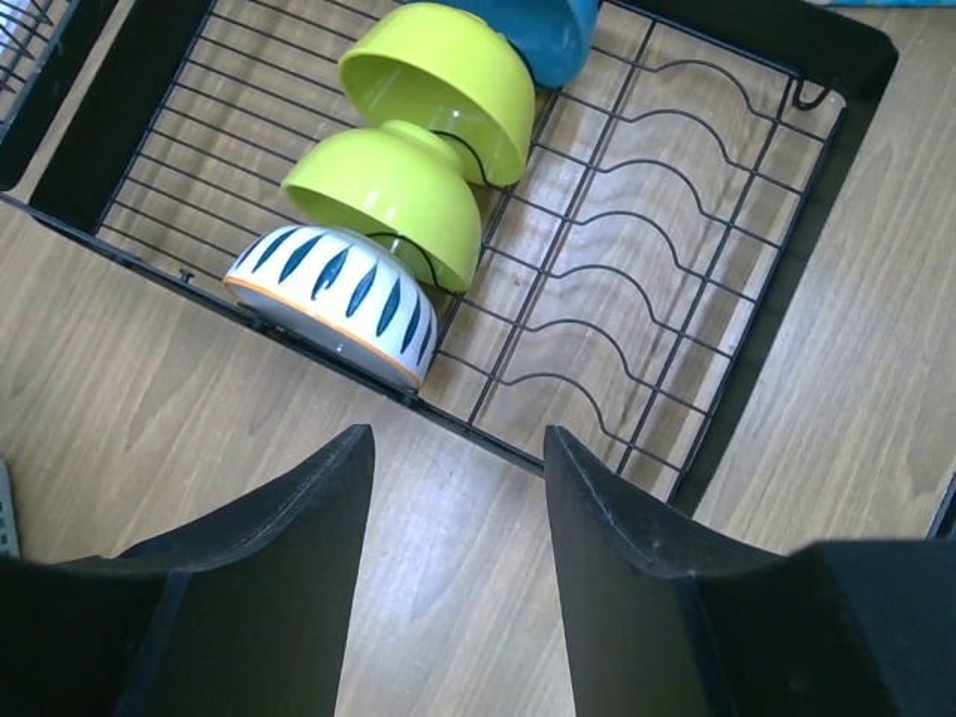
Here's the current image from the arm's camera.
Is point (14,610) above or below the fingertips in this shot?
Point (14,610) appears below the fingertips in the shot.
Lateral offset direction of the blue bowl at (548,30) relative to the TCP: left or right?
Should be right.
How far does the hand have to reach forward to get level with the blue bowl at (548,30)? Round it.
I'd say 28 centimeters.
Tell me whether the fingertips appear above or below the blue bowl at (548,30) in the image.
The fingertips appear below the blue bowl at (548,30) in the image.
